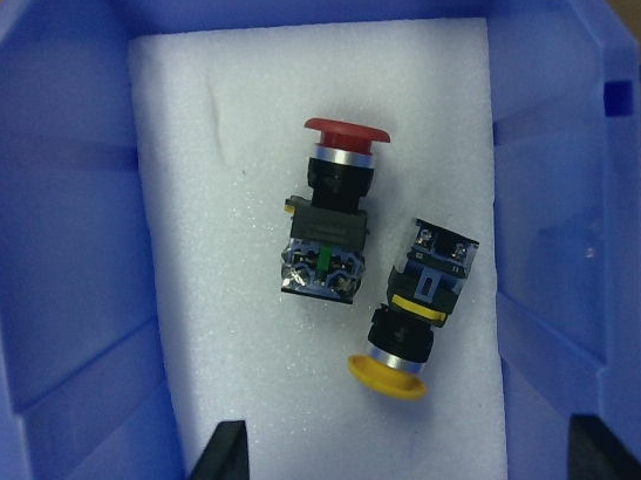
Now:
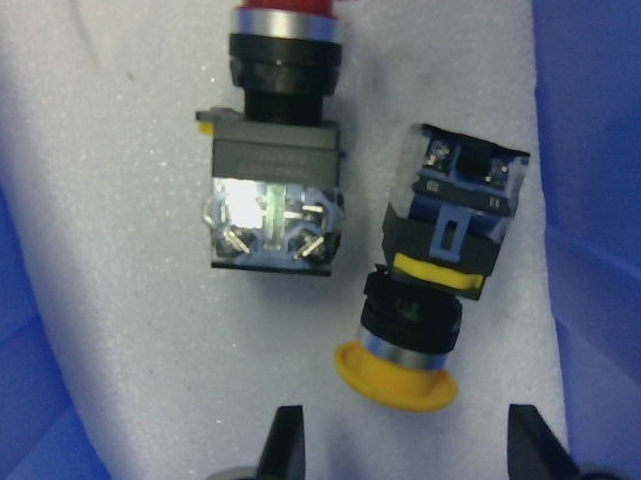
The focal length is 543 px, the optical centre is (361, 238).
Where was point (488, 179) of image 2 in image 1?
[453, 255]
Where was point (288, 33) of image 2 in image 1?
[344, 162]
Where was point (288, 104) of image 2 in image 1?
[339, 199]
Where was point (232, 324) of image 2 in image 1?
[282, 336]
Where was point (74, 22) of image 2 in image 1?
[214, 137]
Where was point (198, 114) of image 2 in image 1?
[287, 200]
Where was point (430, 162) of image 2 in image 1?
[419, 241]
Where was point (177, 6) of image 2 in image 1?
[277, 134]
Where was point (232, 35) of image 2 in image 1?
[311, 158]
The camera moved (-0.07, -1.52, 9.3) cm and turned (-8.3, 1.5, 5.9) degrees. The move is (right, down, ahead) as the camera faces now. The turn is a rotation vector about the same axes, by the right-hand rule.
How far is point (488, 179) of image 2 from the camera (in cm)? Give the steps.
In image 1: (453, 255)
Lens distortion: small
Corrected for the turn = (453, 255) rotated by (8.3, -1.5, -5.9) degrees = (436, 167)
Parallax in x = 436 - 488 = -52 px
Pixels from centre = 436 - 361 = 75 px
Depth = (focal length * move right - pixels from centre * move ahead) / parallax = (543 * (-0.07) - 75 * 9.3) / (-52) = (-38.01 - 697.5) / (-52) = -735.51 / (-52) = 14.1 cm
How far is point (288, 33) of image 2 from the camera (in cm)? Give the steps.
In image 1: (344, 162)
Lens distortion: small
Corrected for the turn = (344, 162) rotated by (8.3, -1.5, -5.9) degrees = (317, 83)
Parallax in y = 83 - 33 = 50 px
Pixels from centre = 83 - 238 = -155 px
Depth = (focal length * move down - pixels from centre * move ahead) / parallax = (543 * (-1.52) - (-155) * 9.3) / 50 = (-825.36 - (-1441.5)) / 50 = 616.14 / 50 = 12.3 cm
